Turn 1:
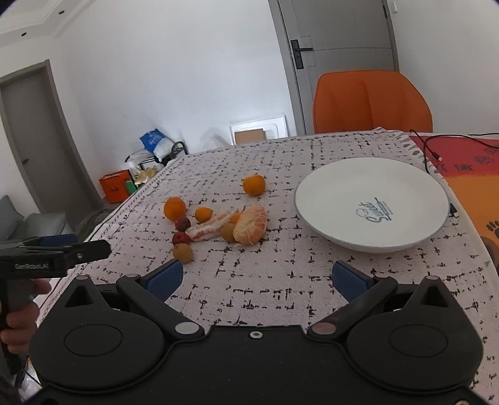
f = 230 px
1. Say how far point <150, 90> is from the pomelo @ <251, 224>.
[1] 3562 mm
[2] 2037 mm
2
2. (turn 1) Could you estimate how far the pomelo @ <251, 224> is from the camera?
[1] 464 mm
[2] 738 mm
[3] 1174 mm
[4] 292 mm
4
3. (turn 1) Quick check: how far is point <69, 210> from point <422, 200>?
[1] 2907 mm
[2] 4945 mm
1
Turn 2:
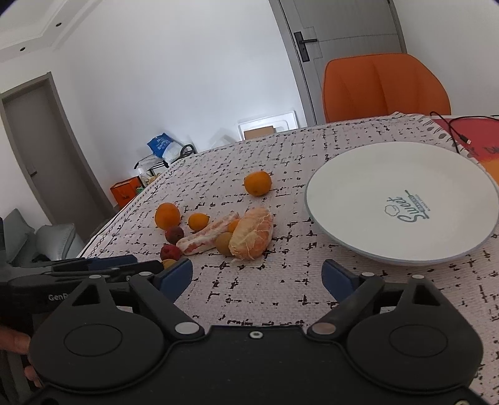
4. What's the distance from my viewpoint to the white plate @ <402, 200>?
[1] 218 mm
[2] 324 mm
1
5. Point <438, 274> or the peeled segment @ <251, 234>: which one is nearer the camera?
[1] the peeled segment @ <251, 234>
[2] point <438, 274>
2
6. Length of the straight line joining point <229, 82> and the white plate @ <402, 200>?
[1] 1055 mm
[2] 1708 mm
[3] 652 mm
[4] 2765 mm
2
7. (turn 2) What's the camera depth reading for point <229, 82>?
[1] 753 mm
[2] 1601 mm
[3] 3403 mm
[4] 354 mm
2
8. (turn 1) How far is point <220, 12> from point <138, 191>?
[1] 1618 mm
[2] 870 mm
1
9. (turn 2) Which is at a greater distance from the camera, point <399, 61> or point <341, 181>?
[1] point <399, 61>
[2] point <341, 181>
1
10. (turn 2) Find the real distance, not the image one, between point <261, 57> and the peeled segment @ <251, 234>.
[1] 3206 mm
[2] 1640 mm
2
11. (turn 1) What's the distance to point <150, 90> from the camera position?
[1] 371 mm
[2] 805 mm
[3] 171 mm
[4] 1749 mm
4
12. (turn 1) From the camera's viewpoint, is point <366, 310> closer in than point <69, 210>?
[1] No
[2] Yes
2
